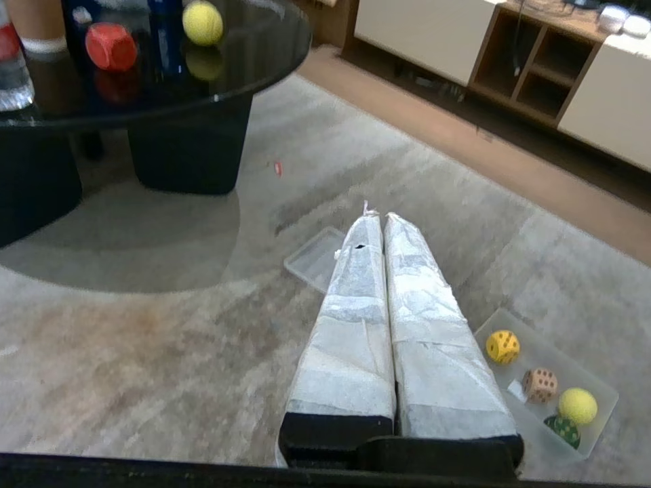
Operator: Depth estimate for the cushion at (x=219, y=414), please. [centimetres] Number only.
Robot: not in the image
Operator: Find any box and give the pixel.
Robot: (x=603, y=400)
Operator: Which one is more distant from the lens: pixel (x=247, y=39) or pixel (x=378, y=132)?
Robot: pixel (x=378, y=132)
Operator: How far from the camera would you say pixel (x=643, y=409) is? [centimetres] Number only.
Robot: 87.3
